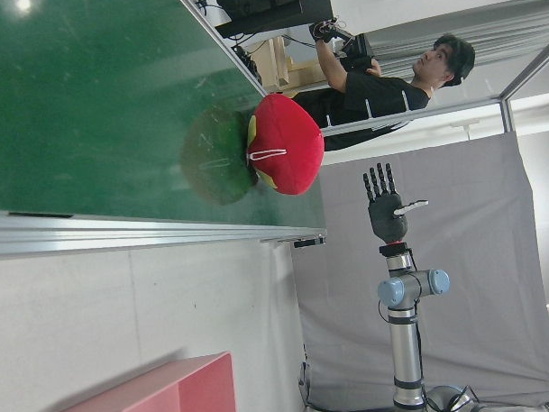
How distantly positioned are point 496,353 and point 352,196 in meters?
0.811

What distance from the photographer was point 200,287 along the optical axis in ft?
2.870

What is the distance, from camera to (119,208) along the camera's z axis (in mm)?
286

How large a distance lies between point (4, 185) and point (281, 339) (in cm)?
133.3

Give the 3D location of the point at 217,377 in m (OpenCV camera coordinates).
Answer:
(-0.097, 0.291, 0.706)

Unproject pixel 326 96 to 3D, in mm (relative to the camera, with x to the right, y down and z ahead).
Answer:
(256, -535, 2040)

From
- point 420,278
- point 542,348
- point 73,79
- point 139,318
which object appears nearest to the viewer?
point 73,79

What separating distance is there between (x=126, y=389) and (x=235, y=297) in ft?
1.800

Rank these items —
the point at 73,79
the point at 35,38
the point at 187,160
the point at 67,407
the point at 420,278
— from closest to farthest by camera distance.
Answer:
the point at 35,38 → the point at 73,79 → the point at 187,160 → the point at 67,407 → the point at 420,278

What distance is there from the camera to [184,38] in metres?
0.444

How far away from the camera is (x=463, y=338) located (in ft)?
5.320

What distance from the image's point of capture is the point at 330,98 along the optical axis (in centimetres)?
201.9

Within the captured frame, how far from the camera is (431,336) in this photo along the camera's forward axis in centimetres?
165.3

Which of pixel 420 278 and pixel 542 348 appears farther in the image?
pixel 542 348

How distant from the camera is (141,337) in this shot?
0.641 meters

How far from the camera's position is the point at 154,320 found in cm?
68.6

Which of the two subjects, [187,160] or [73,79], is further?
[187,160]

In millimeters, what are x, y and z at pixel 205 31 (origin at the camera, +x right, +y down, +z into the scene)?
(-85, -218, 516)

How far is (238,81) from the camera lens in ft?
2.071

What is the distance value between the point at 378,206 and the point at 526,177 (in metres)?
0.657

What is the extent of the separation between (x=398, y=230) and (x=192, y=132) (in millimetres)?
1063

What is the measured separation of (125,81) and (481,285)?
1.638 m

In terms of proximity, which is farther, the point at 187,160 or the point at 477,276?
the point at 477,276
